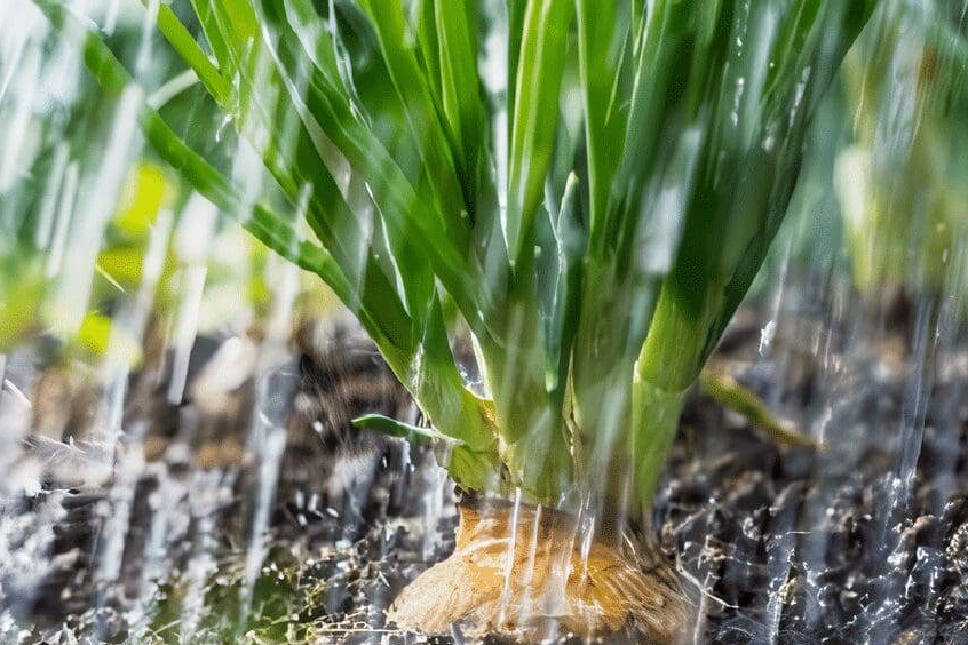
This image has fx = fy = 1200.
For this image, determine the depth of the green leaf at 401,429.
279 mm
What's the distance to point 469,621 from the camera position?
290 mm
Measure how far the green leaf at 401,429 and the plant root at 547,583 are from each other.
52 mm
